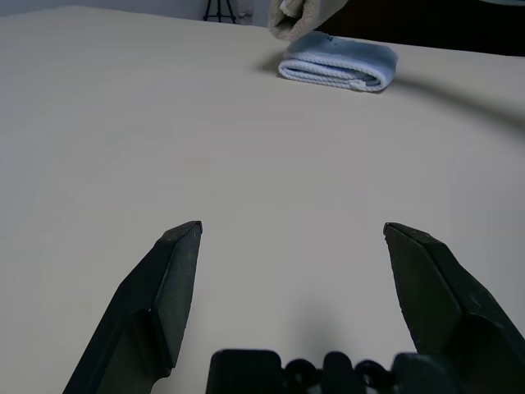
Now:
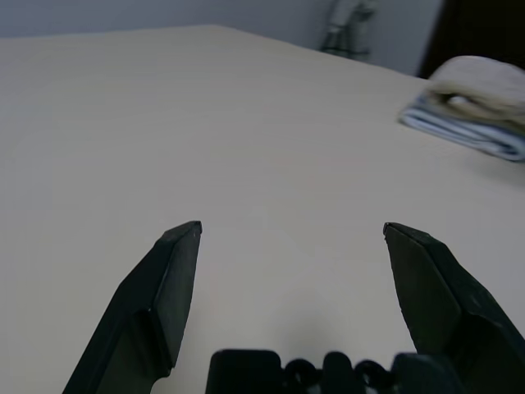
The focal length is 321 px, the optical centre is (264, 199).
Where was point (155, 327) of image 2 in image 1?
on the gripper
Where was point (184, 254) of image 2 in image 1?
on the gripper
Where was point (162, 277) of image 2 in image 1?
on the gripper
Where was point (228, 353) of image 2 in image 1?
on the gripper
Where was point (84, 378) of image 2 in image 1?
on the gripper
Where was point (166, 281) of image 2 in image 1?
on the gripper
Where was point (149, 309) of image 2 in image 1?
on the gripper
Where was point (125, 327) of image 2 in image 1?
on the gripper
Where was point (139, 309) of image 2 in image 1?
on the gripper
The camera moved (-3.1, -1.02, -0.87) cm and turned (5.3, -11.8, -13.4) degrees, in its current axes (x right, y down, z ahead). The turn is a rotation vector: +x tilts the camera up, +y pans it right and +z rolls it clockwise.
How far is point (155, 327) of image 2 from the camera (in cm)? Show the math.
Match in image 1: it moves with the camera, so can't triangulate
Depth ≈ 7.6 cm
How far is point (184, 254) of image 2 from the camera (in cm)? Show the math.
Match in image 1: it moves with the camera, so can't triangulate
Depth ≈ 10.1 cm
